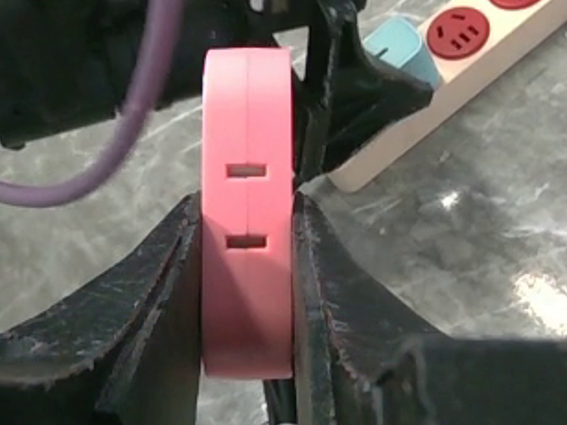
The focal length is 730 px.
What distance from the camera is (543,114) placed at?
1.322 feet

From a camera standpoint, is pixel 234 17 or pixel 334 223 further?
pixel 334 223

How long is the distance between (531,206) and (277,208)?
0.290 metres

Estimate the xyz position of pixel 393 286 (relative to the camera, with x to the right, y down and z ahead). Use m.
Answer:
(0.060, 0.039, 0.404)

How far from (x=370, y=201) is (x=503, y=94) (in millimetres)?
99

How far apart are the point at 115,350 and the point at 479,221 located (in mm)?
343

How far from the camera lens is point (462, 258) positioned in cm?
39.3

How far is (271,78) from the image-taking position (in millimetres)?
132

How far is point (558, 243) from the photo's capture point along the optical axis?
0.374 metres

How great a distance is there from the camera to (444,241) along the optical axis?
1.316 ft

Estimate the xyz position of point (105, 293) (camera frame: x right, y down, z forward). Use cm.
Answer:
(-2.3, 1.0, 9.5)

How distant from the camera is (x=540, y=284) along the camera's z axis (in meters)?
0.371

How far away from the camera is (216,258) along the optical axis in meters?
0.109

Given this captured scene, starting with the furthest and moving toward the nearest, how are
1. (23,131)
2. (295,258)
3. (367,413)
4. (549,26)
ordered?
(549,26)
(23,131)
(295,258)
(367,413)

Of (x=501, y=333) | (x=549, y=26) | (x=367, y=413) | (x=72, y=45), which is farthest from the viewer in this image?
(x=549, y=26)

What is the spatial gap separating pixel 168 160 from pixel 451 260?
0.216 meters

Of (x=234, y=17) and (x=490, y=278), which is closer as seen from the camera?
(x=234, y=17)

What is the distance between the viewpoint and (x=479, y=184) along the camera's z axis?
1.327 ft

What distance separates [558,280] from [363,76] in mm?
148

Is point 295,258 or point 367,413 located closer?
point 367,413

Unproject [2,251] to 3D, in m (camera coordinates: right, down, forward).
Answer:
(-0.212, 0.029, 0.550)

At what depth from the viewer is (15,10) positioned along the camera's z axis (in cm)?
22.0

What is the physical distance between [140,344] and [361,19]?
1.430ft
